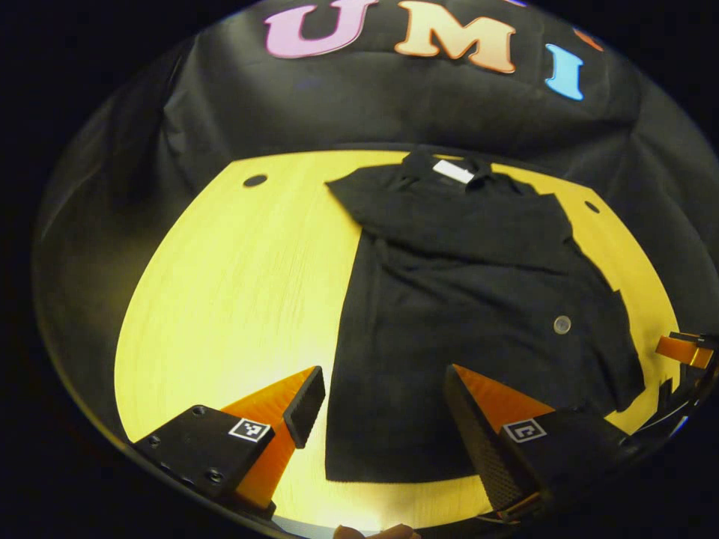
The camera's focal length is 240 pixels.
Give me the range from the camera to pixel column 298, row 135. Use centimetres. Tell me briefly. The distance between the lens and pixel column 298, row 135 is 59.4 centimetres.
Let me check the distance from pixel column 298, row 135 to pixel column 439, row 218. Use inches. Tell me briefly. The Euclidean distance from pixel column 298, row 135 to pixel column 439, row 218 measures 22.2 inches.
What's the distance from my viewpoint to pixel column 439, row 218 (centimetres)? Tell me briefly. Pixel column 439, row 218 lies at roughly 30.5 centimetres from the camera.
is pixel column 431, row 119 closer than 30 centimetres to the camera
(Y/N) N
